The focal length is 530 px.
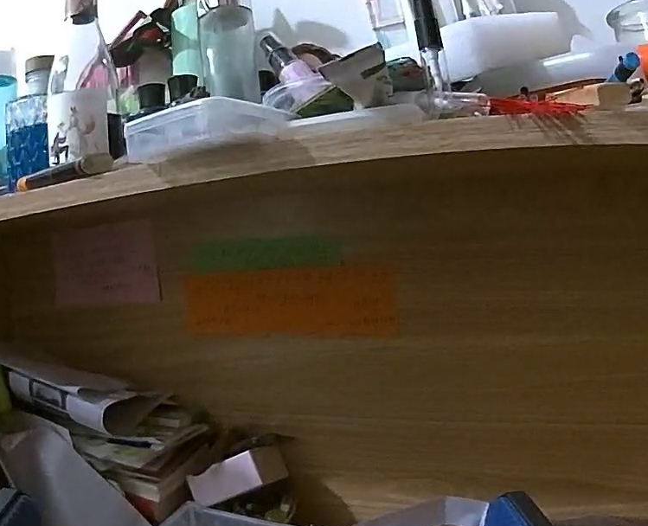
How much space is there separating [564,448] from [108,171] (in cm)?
42.6

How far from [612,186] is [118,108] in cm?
38.5

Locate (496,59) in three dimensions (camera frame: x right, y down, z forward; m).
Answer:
(0.089, -0.106, 0.251)

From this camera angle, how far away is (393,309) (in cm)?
46.1

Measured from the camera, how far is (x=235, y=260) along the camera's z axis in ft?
1.63

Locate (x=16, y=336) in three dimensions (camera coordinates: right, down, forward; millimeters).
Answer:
(-384, 82, 587)

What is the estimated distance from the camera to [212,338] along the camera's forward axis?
1.685 feet

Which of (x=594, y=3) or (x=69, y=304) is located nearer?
(x=594, y=3)

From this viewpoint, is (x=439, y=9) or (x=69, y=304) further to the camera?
(x=69, y=304)

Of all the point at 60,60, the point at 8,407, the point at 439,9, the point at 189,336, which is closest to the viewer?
the point at 60,60

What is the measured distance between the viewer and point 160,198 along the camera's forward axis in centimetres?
34.0

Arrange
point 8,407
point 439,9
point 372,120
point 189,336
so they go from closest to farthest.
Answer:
point 372,120 → point 439,9 → point 8,407 → point 189,336

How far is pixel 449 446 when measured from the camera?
45.6cm

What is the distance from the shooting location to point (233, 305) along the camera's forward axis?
1.651ft

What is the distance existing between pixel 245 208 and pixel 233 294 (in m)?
0.08

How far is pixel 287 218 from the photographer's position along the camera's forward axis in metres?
0.48

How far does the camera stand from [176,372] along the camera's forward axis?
1.736 feet

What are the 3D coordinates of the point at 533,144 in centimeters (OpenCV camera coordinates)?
(9.0, -5.3, 21.5)

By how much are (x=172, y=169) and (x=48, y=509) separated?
1.087 feet

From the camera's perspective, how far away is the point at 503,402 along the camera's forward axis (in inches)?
17.31

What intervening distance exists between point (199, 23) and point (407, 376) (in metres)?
0.34

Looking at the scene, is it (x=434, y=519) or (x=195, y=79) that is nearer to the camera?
(x=195, y=79)

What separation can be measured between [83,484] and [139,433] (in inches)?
2.79
